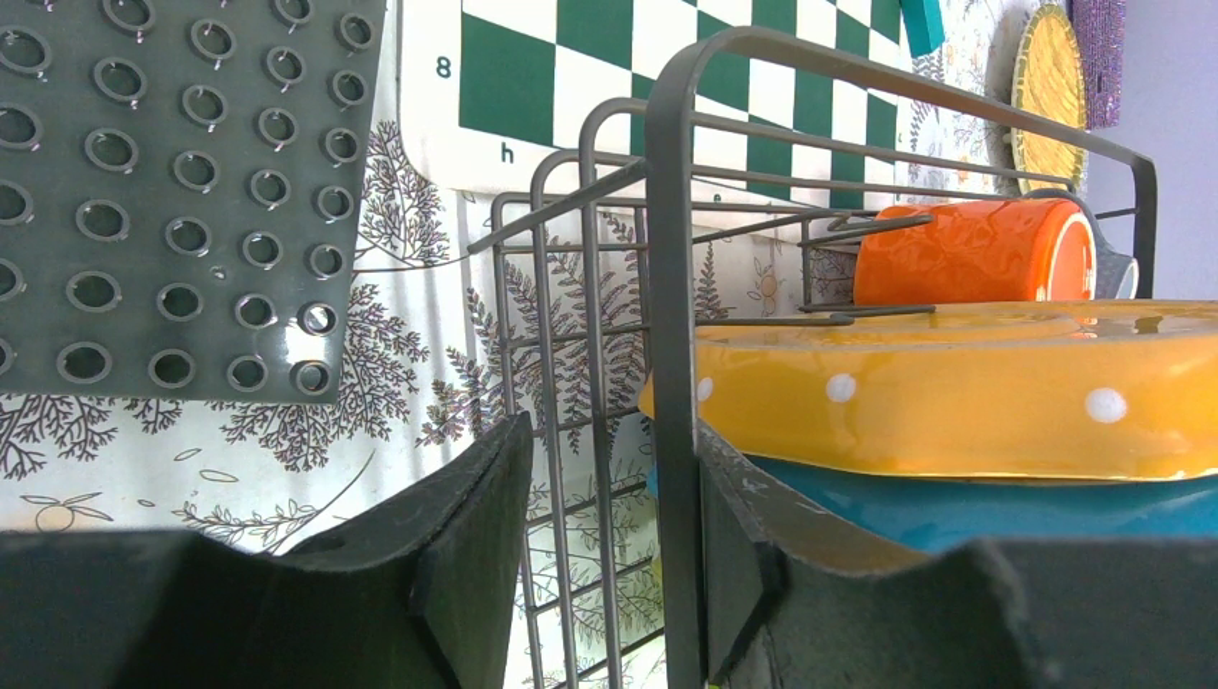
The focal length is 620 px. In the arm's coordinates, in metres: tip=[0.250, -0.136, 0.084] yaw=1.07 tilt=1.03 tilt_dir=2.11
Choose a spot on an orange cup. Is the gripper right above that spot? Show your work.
Orange cup: pixel (1000, 250)
Going straight down, the gripper lands at: (459, 399)
Offset right in the image ≈ 0.221 m
Offset up in the image ≈ 0.059 m
Image right, in the arm's axes = (cos(yaw), sin(yaw)) = (cos(1.07), sin(1.07)) = (0.480, 0.877)
Image up, in the arm's axes = (-sin(yaw), cos(yaw)) = (-0.877, 0.480)
Move = offset right × image right + offset up × image up = 0.221 × (0.480, 0.877) + 0.059 × (-0.877, 0.480) = (0.054, 0.222) m
New position = tip + move = (0.250, -0.136) + (0.054, 0.222) = (0.304, 0.086) m
Distance to move = √(0.054² + 0.222²) = 0.228 m
Lined up (within 0.02 m)? 0.228 ≥ 0.02, so no
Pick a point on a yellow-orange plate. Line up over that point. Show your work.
Yellow-orange plate: pixel (1050, 388)
Going straight down, the gripper lands at: (459, 399)
Offset right in the image ≈ 0.052 m
Offset up in the image ≈ 0.013 m
Image right, in the arm's axes = (cos(yaw), sin(yaw)) = (cos(1.07), sin(1.07)) = (0.480, 0.877)
Image up, in the arm's axes = (-sin(yaw), cos(yaw)) = (-0.877, 0.480)
Move = offset right × image right + offset up × image up = 0.052 × (0.480, 0.877) + 0.013 × (-0.877, 0.480) = (0.014, 0.052) m
New position = tip + move = (0.250, -0.136) + (0.014, 0.052) = (0.264, -0.084) m
Distance to move = √(0.014² + 0.052²) = 0.054 m
Lined up before moving (within 0.02 m)? 0.054 ≥ 0.02, so no
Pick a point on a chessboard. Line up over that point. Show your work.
Chessboard: pixel (513, 63)
Going straight down, the gripper lands at: (459, 399)
Offset right in the image ≈ 0.018 m
Offset up in the image ≈ 0.115 m
Image right, in the arm's axes = (cos(yaw), sin(yaw)) = (cos(1.07), sin(1.07)) = (0.480, 0.877)
Image up, in the arm's axes = (-sin(yaw), cos(yaw)) = (-0.877, 0.480)
Move = offset right × image right + offset up × image up = 0.018 × (0.480, 0.877) + 0.115 × (-0.877, 0.480) = (-0.092, 0.071) m
New position = tip + move = (0.250, -0.136) + (-0.092, 0.071) = (0.158, -0.065) m
Distance to move = √((-0.092)² + 0.071²) = 0.116 m
Lined up before moving (within 0.02 m)? 0.116 ≥ 0.02, so no
